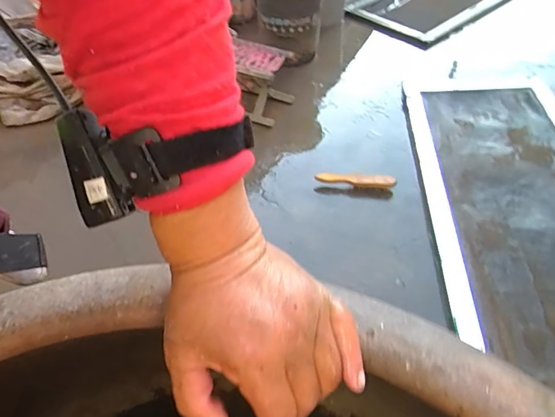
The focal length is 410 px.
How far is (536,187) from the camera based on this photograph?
1.337 metres

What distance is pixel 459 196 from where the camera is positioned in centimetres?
132.4

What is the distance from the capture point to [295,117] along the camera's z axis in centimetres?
168.9

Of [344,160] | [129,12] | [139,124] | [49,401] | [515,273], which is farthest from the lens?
[344,160]

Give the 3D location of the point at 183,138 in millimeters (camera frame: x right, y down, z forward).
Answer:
(-49, -37, 214)

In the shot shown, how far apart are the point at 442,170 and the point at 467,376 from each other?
1301mm

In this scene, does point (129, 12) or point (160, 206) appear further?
point (160, 206)

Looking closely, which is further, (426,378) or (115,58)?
(426,378)

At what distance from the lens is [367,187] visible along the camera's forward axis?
137.3cm

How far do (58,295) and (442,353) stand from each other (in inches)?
10.03

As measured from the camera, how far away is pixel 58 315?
0.885 ft

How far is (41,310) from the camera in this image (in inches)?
10.68

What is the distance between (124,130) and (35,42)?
1.943 meters

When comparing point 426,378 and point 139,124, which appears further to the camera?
point 426,378

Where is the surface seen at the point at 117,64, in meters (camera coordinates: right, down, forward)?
(-0.076, -0.068, 0.193)

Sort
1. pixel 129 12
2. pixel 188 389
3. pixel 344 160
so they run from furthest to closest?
1. pixel 344 160
2. pixel 188 389
3. pixel 129 12

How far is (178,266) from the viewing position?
245mm

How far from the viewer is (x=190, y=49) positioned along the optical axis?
19.6 cm

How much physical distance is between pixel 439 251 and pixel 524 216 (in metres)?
0.330

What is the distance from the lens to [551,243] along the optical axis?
118.9 cm

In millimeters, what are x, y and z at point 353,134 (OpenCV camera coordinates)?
(301, -293, 1617)

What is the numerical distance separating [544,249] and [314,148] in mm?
821

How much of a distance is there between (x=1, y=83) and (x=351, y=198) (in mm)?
1417
